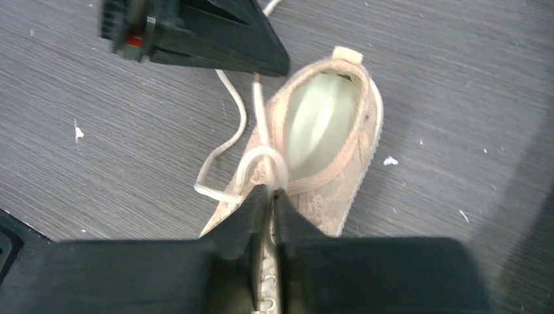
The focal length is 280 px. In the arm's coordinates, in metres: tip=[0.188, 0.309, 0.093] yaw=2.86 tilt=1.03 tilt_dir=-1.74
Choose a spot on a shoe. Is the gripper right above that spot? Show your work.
Shoe: pixel (314, 140)
Spot straight below the gripper: (267, 194)
Error right in the picture ~ 0.025 m
Error up in the picture ~ 0.029 m
Picture right, in the arm's axes = (cos(yaw), sin(yaw)) = (cos(2.86), sin(2.86)) = (-0.961, 0.278)
Picture up, in the arm's axes = (-sin(yaw), cos(yaw)) = (-0.278, -0.961)
Move = error right * picture right + error up * picture up = 0.025 * (-0.961, 0.278) + 0.029 * (-0.278, -0.961) = (-0.032, -0.021) m
New position = tip + move = (0.188, 0.309) + (-0.032, -0.021) = (0.156, 0.288) m
Distance to move = sqrt((-0.032)**2 + (-0.021)**2) = 0.038 m
Lined up (within 0.02 m)? 0.038 >= 0.02, so no
